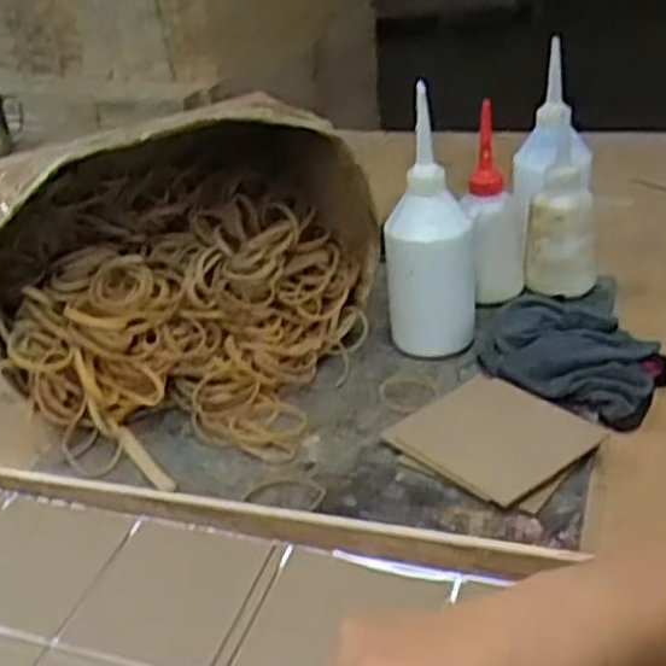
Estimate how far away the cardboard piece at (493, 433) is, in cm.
62.8
